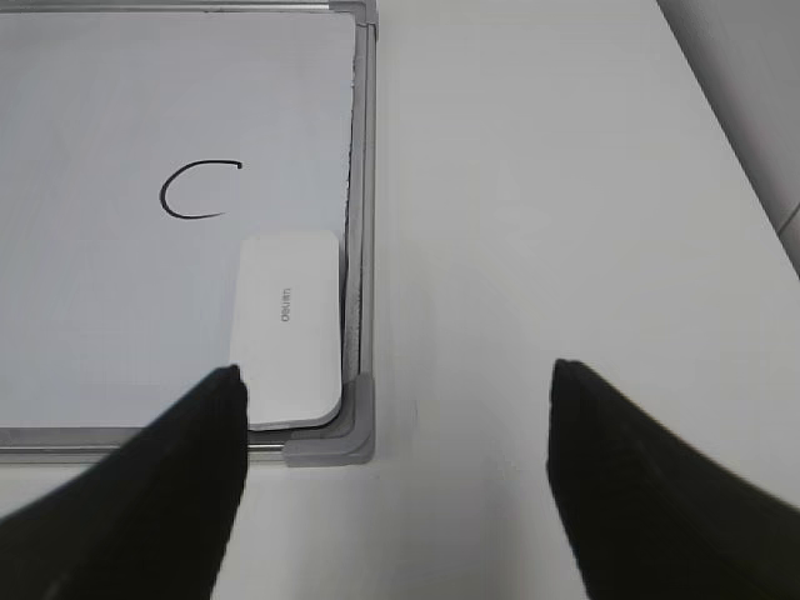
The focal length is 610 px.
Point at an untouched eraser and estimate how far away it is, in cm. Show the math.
Pixel: (291, 328)
Edge pixels: (232, 329), (342, 331)
Size in the image = sqrt((342 - 232)^2 + (331 - 329)^2) = 110 px
Actual size: about 6.5 cm
Depth = focal length * actual size / size in the image = 610 * 6.5 / 110 = 36.0 cm
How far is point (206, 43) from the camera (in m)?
0.555
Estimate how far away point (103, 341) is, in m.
0.370
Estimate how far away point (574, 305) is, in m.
0.397
